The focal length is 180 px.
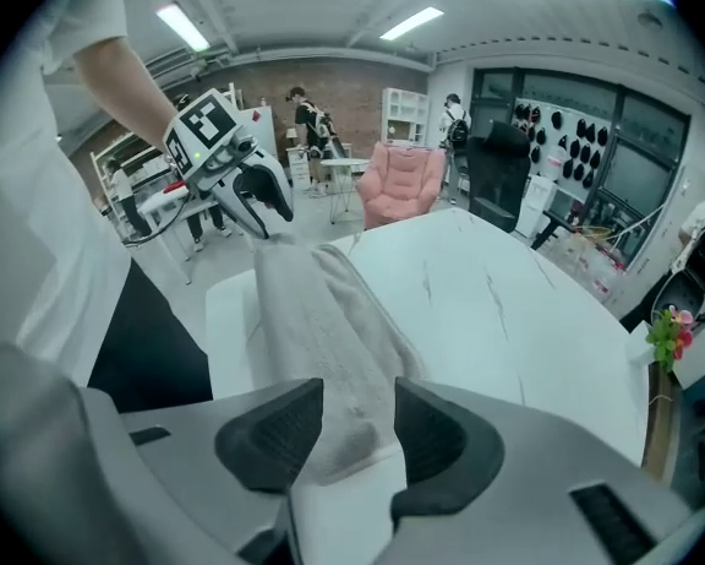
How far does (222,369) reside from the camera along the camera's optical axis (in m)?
0.190

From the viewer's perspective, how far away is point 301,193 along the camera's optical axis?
3.021m

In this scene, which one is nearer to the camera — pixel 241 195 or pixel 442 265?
pixel 241 195

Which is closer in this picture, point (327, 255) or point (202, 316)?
point (327, 255)

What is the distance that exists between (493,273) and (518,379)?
0.207m

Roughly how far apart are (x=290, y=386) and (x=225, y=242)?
7.872ft

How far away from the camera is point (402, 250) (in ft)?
1.148

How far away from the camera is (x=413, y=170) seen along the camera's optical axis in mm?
1515

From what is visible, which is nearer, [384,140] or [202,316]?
[202,316]

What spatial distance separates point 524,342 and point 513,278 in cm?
15.1

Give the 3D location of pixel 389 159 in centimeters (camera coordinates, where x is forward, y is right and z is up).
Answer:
(154.0, 34.1, 115.4)

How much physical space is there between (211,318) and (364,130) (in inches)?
174.51

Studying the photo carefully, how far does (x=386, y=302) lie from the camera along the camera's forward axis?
256 millimetres

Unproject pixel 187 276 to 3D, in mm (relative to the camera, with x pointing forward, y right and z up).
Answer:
(1507, -1640, 68)

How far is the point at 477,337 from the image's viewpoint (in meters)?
0.212

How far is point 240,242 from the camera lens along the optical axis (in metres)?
1.909

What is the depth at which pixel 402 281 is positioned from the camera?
0.287 m

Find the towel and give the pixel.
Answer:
[321, 331]
